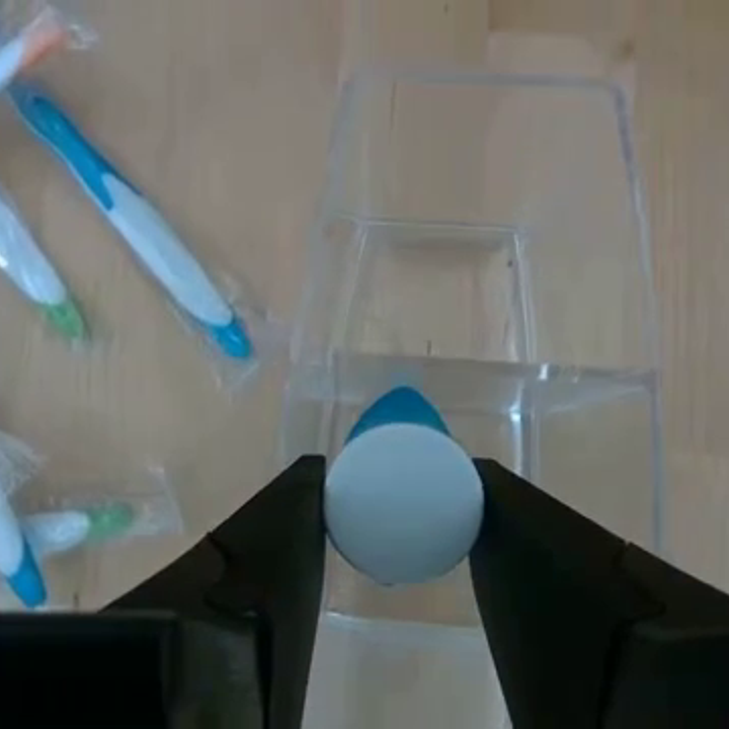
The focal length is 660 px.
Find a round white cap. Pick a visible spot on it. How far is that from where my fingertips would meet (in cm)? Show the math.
Where the fingertips would meet: pixel (392, 485), depth ≈ 11.0 cm
Round white cap: pixel (401, 503), depth ≈ 9.1 cm
Forward = object depth - fingertip depth = 9.1 - 11.0 = -1.9 cm
Right of the fingertips ≈ 0.0 cm
Down from the fingertips ≈ -0.1 cm
Straight-line distance = sqrt(forward^2 + right^2 + down^2) = sqrt((-1.9)^2 + 0.0^2 + (-0.1)^2) = 1.9 cm
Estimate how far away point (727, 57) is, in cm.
20.7
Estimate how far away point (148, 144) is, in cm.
21.2
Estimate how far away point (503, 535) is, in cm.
8.5
